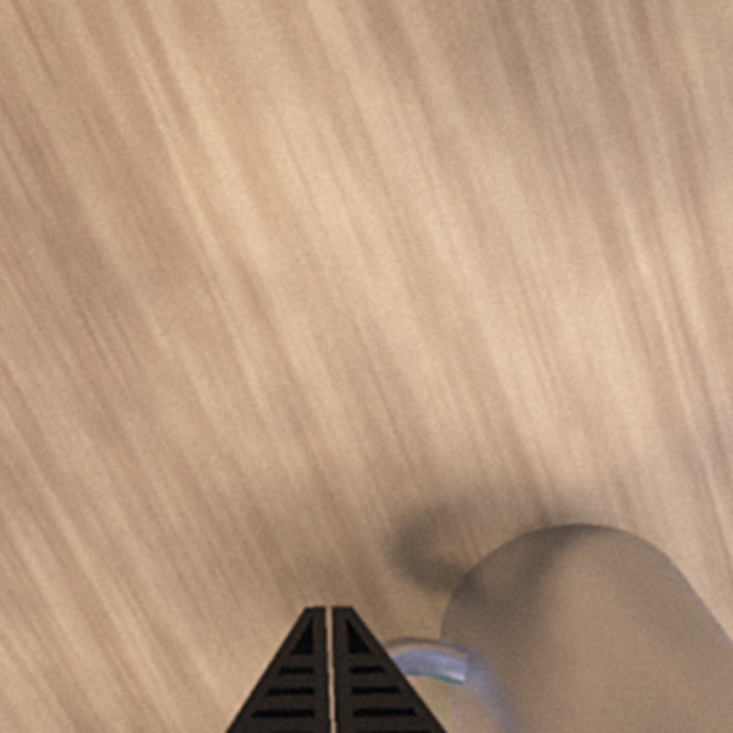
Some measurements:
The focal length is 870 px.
Q: The surface at (190, 528) and the surface at (30, 68): which one is nearer to the camera?
A: the surface at (30, 68)
Q: Find the distance between the surface at (229, 610) and the surface at (334, 110).
A: 14.1 cm
Q: Give me the direct distance from the surface at (30, 68) to the surface at (190, 528).
A: 12.5 cm
Q: Can you measure the surface at (473, 404) to the surface at (479, 358)?
A: 1.3 cm
Q: Which object has the greater depth, the surface at (334, 110) or the surface at (229, 610)?
A: the surface at (229, 610)
Q: Need the farther of the surface at (473, 404) and the surface at (101, 173) from the camera.
A: the surface at (473, 404)
Q: How far away from the viewer does the surface at (479, 358) sit?
A: 22.8 cm
